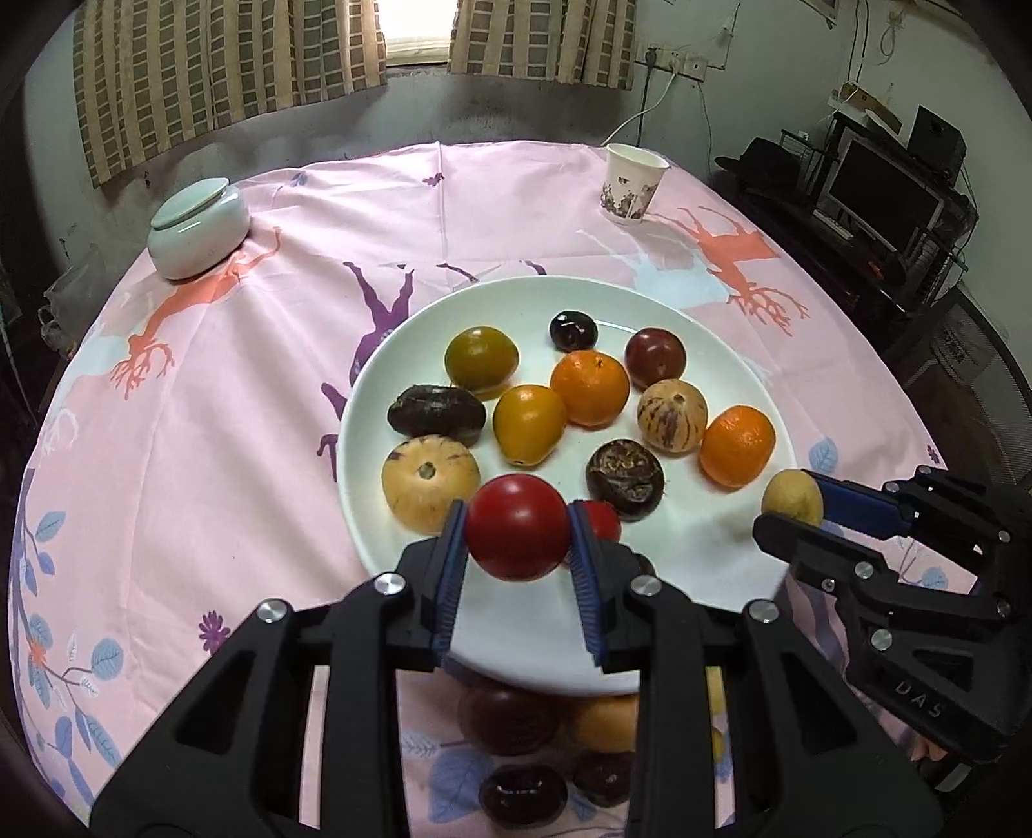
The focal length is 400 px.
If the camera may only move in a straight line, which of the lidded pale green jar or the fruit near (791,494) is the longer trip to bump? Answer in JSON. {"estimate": "the lidded pale green jar"}
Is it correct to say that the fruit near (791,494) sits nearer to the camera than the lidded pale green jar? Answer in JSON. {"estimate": "yes"}
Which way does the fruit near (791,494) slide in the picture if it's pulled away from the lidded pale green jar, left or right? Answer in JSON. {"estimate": "right"}
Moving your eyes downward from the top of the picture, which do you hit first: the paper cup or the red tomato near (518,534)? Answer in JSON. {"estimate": "the paper cup"}
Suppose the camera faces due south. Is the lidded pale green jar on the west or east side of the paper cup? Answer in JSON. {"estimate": "east"}
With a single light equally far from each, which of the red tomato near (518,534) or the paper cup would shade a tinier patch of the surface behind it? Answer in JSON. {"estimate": "the red tomato"}
